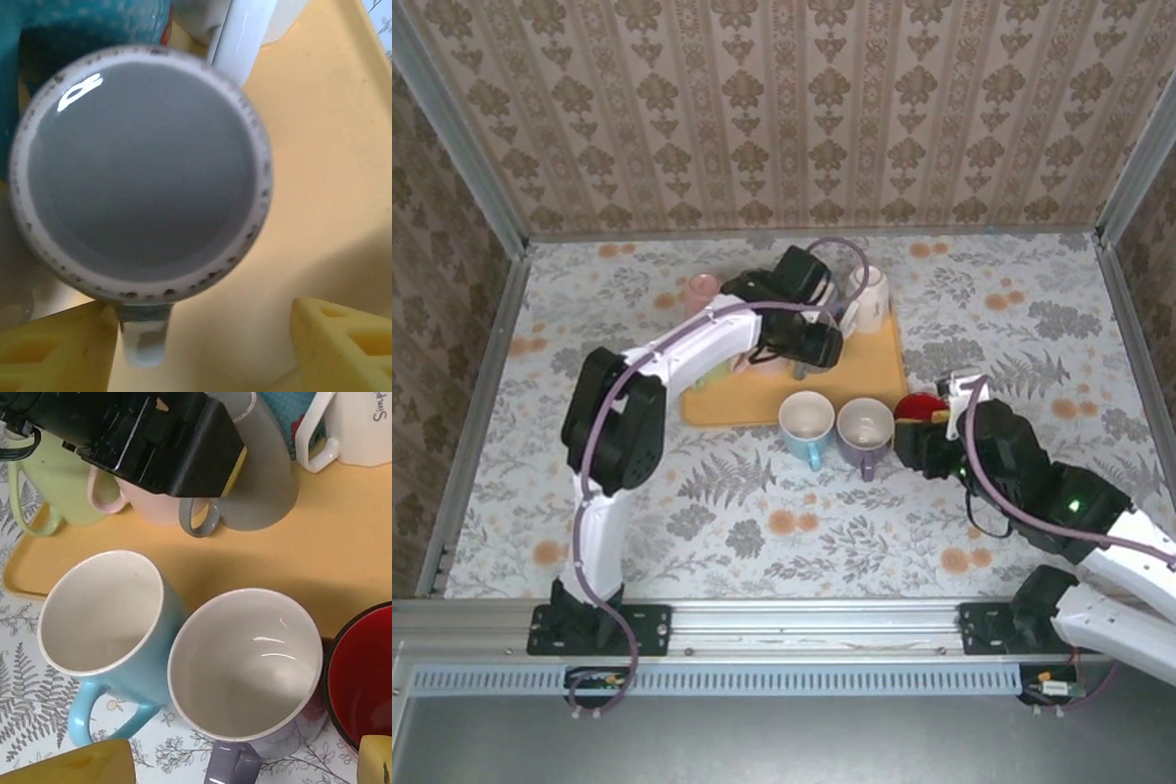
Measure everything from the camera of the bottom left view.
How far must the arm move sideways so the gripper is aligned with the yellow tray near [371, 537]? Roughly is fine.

Right 11 centimetres

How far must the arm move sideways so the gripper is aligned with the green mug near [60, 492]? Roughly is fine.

Left 17 centimetres

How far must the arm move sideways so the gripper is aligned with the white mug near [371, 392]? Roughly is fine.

Right 10 centimetres

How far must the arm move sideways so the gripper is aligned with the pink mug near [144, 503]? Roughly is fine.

Left 9 centimetres

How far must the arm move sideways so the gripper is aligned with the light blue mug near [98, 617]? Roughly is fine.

Left 10 centimetres

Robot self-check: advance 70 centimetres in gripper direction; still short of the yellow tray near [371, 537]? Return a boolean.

False

